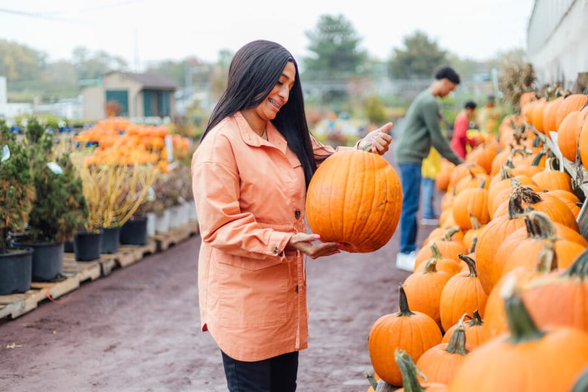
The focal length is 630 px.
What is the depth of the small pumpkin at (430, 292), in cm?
338.1
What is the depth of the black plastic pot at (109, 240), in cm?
735.9
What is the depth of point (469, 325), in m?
2.551
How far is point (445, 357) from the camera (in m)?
2.258
